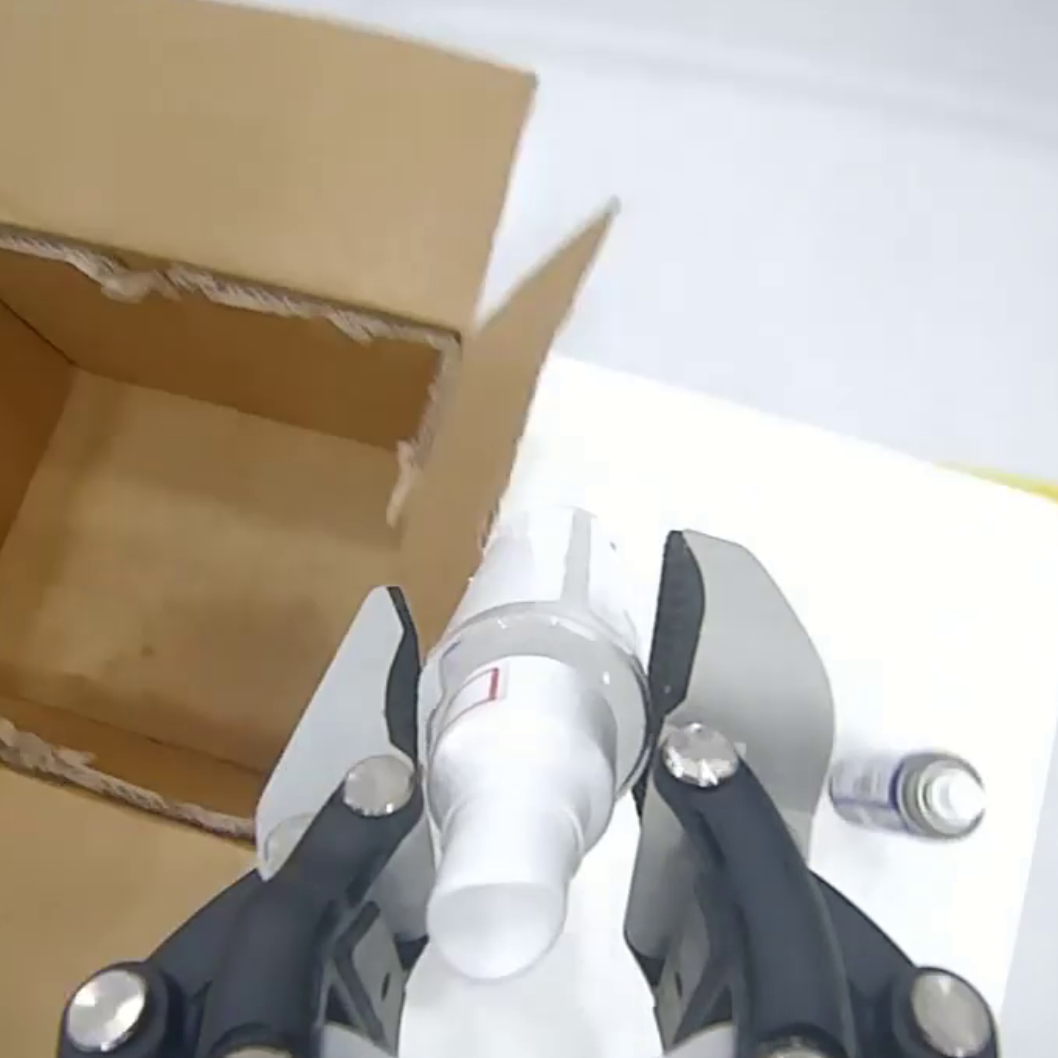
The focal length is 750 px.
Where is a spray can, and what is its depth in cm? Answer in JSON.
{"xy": [933, 796], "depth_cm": 35.4}
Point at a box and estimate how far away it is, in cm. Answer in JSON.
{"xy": [8, 494], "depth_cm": 45.8}
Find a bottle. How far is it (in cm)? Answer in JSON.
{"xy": [540, 715], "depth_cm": 9.6}
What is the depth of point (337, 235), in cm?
33.6
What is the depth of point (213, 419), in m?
0.48
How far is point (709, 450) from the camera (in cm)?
49.5
